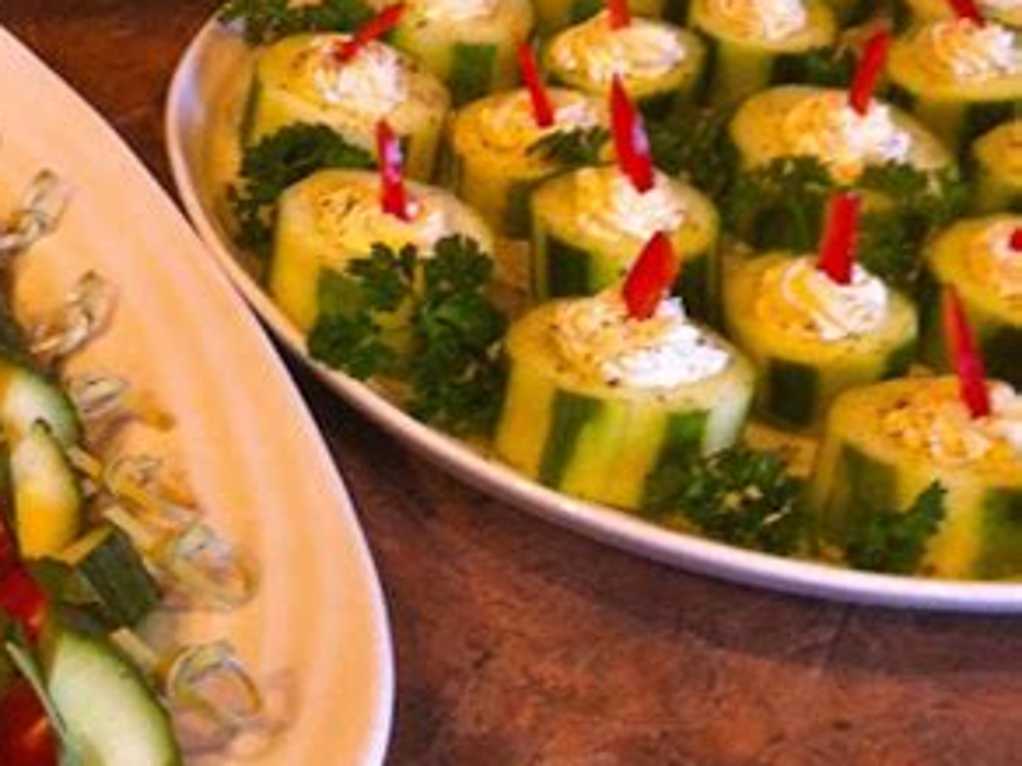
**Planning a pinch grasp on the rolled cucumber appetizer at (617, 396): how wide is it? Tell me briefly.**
4.0 centimeters, roughly.

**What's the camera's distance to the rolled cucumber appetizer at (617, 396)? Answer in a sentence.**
It's about 62.4 centimeters away.

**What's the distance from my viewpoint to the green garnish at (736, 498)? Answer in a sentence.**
It's about 62.2 centimeters away.

